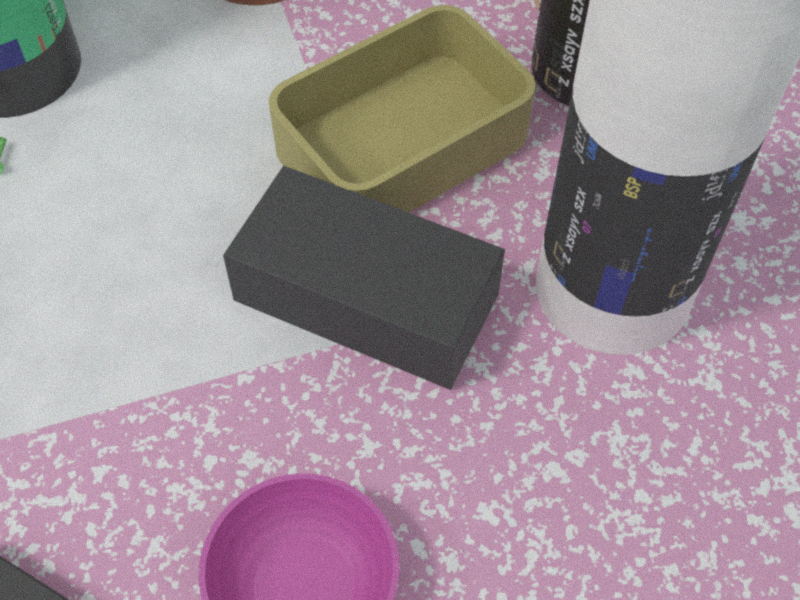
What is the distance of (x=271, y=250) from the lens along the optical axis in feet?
1.895

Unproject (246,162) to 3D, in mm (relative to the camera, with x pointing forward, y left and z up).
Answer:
(669, 93, 84)

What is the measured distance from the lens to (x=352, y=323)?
1.883ft

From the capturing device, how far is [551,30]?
2.138ft

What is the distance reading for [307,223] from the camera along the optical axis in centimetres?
58.7

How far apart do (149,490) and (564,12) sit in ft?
1.152

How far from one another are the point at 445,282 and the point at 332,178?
94 mm

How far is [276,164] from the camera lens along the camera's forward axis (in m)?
0.668

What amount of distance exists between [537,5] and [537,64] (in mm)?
71

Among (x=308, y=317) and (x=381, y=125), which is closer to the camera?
(x=308, y=317)

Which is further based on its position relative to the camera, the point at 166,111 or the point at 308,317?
the point at 166,111

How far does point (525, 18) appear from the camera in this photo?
0.736 m

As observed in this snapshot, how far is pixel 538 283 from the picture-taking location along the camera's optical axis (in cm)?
61.3

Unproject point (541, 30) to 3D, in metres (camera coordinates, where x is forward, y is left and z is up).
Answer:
(0.665, -0.086, 0.163)

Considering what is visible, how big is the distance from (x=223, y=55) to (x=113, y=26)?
8.0 centimetres

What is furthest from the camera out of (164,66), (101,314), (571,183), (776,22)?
(164,66)

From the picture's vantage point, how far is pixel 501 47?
66.2 centimetres
